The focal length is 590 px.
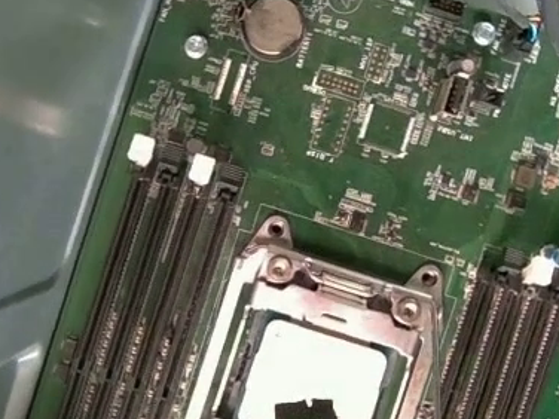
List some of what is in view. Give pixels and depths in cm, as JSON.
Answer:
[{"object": "cpu", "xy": [312, 367], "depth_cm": 19.9}]

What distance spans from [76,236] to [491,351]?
14.7cm

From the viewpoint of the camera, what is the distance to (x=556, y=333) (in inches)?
7.96

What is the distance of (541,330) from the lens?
20.4 cm

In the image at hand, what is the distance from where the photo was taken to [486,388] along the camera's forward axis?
205mm

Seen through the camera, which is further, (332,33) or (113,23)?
(332,33)

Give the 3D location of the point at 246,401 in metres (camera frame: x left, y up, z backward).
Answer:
(0.011, -0.064, -0.199)

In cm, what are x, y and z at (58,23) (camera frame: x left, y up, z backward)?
(5.3, 4.5, -13.9)

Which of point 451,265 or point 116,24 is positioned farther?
point 451,265

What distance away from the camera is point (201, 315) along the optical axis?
0.205 m

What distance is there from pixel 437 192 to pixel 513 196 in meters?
0.026

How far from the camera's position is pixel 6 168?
0.136 metres

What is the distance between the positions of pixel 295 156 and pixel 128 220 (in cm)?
6.1

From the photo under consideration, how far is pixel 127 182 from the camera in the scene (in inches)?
8.05

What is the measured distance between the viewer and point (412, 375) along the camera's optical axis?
206 millimetres

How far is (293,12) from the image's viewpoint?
0.199 meters

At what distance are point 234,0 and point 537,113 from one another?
0.114 metres
